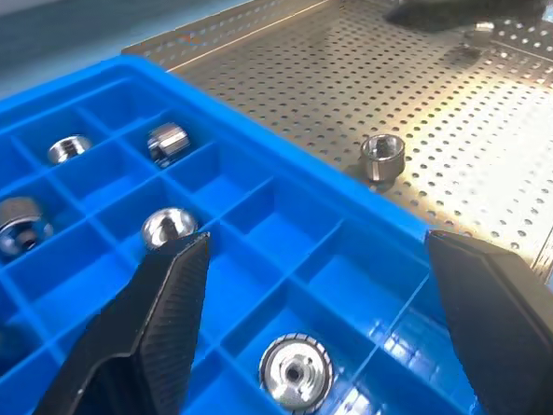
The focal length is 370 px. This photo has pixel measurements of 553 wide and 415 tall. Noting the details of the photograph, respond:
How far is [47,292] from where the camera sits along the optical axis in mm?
213

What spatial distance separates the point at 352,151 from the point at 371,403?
211mm

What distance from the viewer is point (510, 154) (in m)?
0.321

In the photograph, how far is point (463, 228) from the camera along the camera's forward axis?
0.867 ft

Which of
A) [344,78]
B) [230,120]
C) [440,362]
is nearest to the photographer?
[440,362]

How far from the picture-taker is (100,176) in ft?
0.886

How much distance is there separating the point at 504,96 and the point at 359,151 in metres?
0.195

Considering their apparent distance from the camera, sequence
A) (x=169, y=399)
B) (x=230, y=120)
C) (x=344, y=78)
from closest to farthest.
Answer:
(x=169, y=399)
(x=230, y=120)
(x=344, y=78)

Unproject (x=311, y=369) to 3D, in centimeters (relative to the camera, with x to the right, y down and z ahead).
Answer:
(1.7, 7.8, 17.1)

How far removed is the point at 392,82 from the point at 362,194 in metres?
0.252

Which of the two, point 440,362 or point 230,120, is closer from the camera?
point 440,362

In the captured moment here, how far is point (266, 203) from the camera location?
249 millimetres

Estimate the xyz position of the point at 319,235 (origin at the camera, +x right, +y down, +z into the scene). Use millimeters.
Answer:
(28, 19, 238)

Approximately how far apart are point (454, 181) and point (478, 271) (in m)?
0.249

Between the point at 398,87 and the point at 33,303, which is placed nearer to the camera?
the point at 33,303

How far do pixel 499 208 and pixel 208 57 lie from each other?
358mm

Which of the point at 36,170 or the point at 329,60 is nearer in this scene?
the point at 36,170

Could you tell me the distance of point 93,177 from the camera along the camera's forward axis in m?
0.267

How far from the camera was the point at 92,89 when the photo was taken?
0.956 feet

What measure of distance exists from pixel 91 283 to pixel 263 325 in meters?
0.109

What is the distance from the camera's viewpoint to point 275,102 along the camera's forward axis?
1.240 ft

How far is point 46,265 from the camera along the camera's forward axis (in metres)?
0.209

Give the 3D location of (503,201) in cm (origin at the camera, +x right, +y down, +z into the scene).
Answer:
(17.9, -0.4, 28.1)
